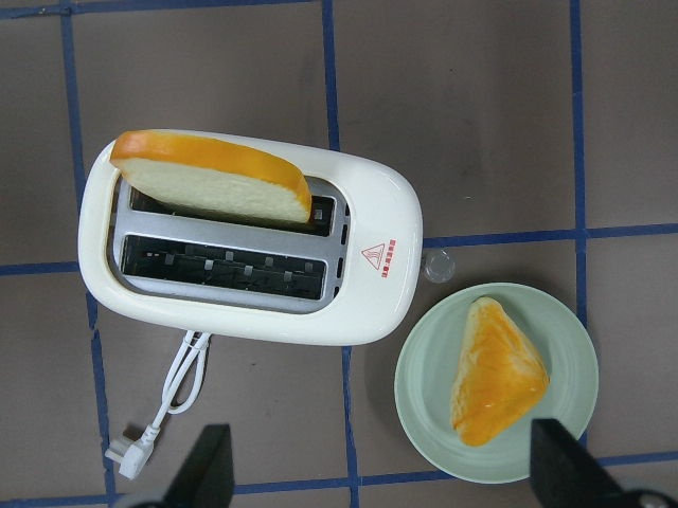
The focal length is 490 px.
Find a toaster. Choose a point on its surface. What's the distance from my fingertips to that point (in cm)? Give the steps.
Where the fingertips would meet: at (378, 434), depth: about 16.0 cm
Toaster: at (331, 280), depth: about 31.9 cm
Ahead = object depth - fingertip depth = 31.9 - 16.0 = 15.9 cm
Right of the fingertips: about -2.0 cm
Down from the fingertips: about -4.0 cm
Straight-line distance = sqrt(ahead^2 + right^2 + down^2) = sqrt(15.9^2 + (-2.0)^2 + (-4.0)^2) = 16.5 cm
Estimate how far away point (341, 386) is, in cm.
49.1
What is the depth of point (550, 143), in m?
0.481
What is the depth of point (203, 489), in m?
0.116
